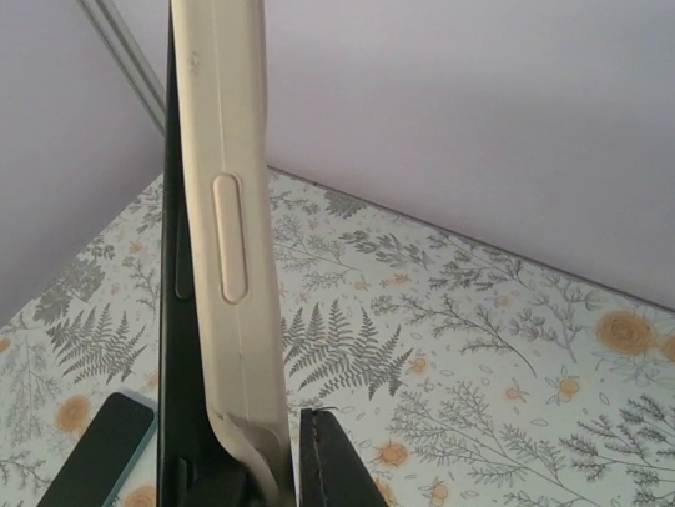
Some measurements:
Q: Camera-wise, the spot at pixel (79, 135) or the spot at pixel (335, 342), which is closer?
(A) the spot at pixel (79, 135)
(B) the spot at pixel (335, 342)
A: (B)
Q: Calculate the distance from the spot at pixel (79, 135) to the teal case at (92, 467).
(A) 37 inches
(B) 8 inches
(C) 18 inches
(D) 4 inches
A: (C)
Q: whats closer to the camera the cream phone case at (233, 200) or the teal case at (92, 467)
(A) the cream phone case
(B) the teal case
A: (A)
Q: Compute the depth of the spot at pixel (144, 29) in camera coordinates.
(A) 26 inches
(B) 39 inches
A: (A)
